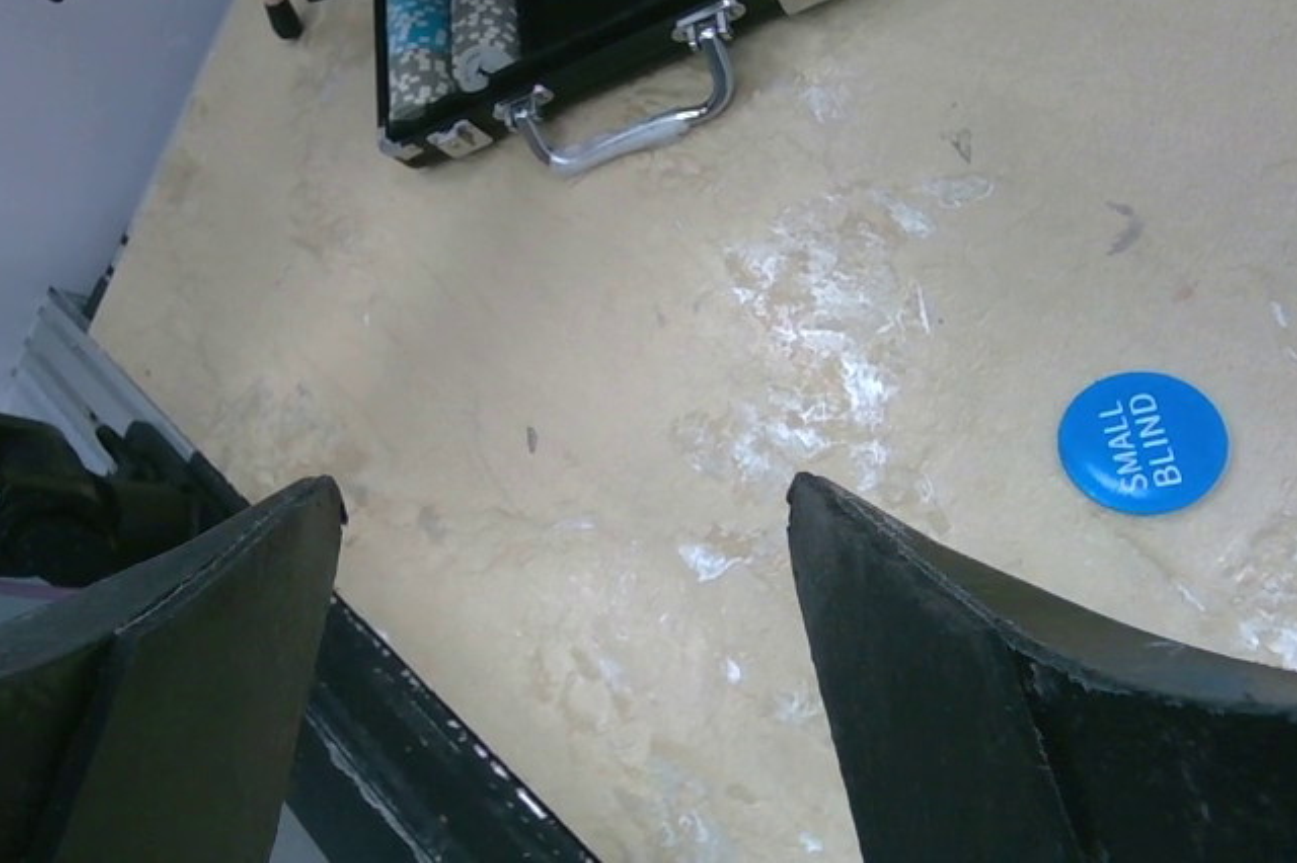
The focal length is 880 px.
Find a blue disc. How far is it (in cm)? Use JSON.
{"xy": [1141, 436], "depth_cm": 30.3}
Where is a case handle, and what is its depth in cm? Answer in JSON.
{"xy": [708, 27], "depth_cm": 39.7}
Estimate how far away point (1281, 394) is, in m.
0.288
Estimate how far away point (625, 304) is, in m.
0.434
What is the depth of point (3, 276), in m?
0.708
